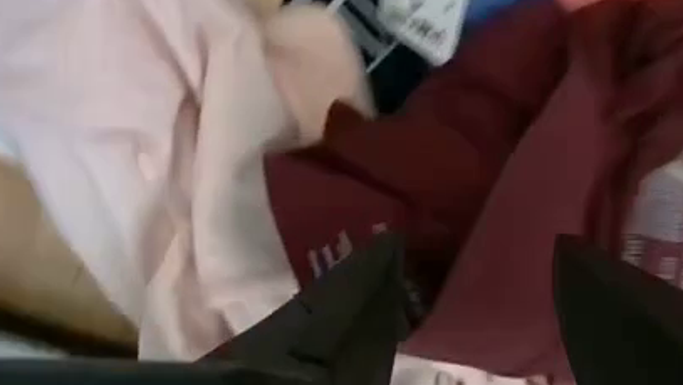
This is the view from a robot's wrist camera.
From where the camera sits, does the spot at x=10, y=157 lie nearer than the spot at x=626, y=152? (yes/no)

No

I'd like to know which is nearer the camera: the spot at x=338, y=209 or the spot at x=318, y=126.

The spot at x=338, y=209

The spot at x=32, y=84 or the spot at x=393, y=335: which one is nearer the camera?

The spot at x=393, y=335

